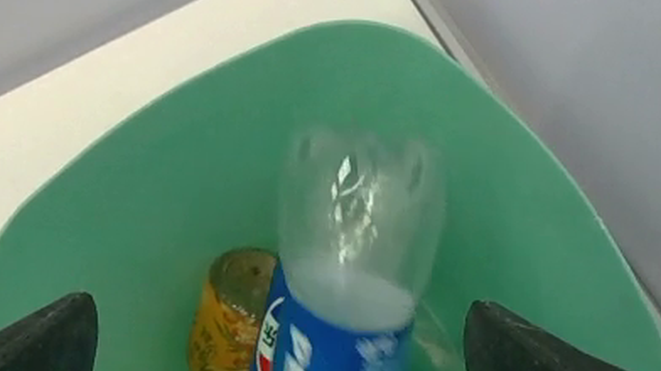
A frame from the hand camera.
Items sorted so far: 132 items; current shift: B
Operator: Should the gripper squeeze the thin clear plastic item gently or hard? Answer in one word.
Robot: Gently
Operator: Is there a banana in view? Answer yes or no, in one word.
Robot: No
Operator: How far across, left or right, is the mint-green bin at x=96, y=247 from the jaws?
Robot: Left by 0.084 m.
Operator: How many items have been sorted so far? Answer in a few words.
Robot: 132 items
Operator: Estimate the camera's range to the mint-green bin at x=96, y=247.
Robot: 0.293 m.
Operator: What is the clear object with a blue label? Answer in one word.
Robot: Bottle
